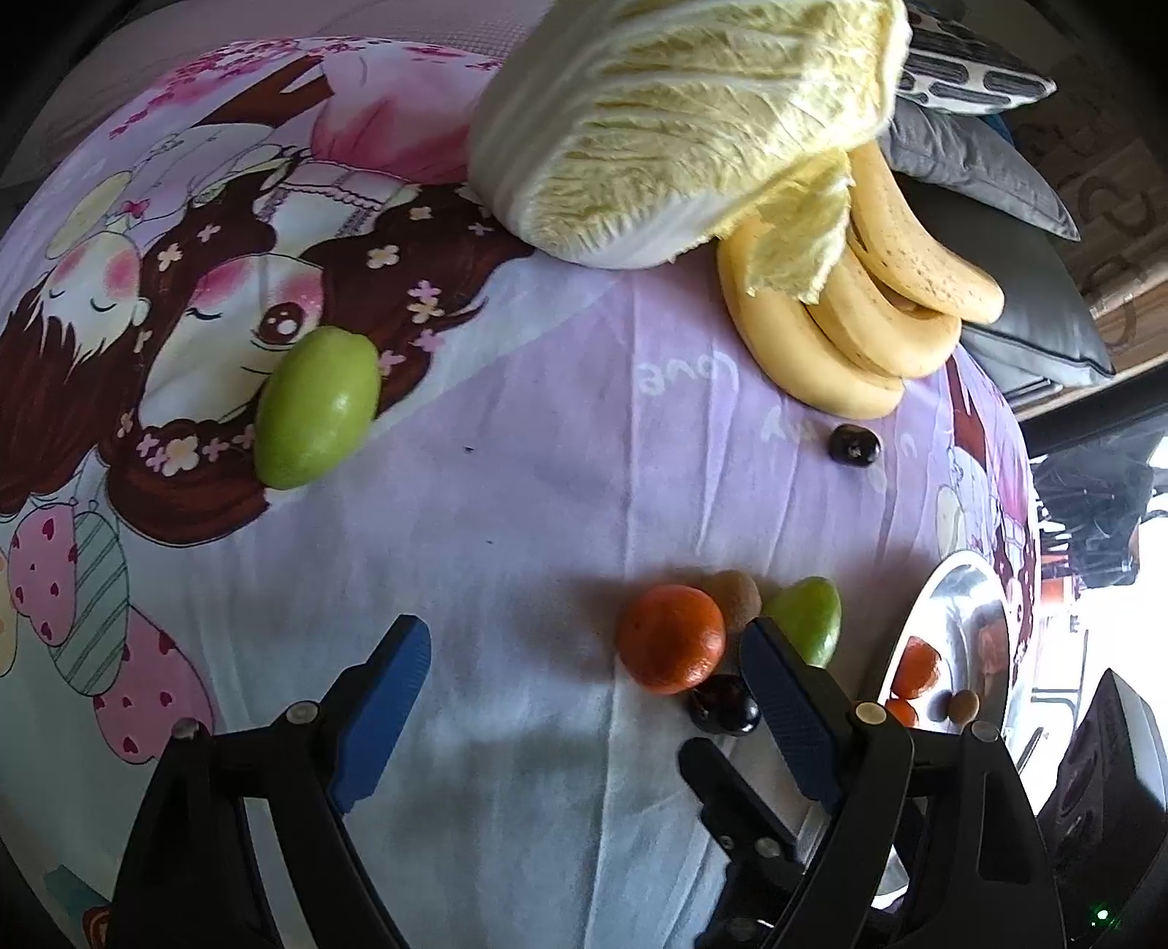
[request] Using pixel coordinates with the origin at the top-left corner, does the orange at pixel column 671, row 637 have a smaller x value than the green fruit at pixel column 318, row 403?
A. no B. yes
[reply] A
[request] Scanning the image like a line of Arabic text, which would you come to first, the orange at pixel column 671, row 637 or the green fruit at pixel column 318, row 403?
A. the orange B. the green fruit
[reply] A
[request] If fog creeps into the image from the bottom edge, which of the green fruit at pixel column 318, row 403 or the orange at pixel column 671, row 637 is swallowed first?
A. the green fruit B. the orange
[reply] B
